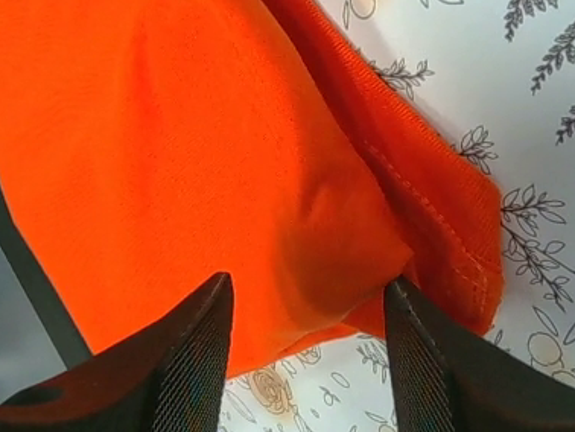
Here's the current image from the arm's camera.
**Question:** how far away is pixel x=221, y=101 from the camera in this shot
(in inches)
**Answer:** Approx. 6.5in

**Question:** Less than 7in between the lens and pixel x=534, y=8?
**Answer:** Yes

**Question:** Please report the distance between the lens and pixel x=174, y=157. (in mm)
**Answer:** Approx. 192mm

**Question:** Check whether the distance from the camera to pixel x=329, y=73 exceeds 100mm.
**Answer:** Yes

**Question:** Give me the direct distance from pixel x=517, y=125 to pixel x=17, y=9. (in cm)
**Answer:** Approx. 20.4cm

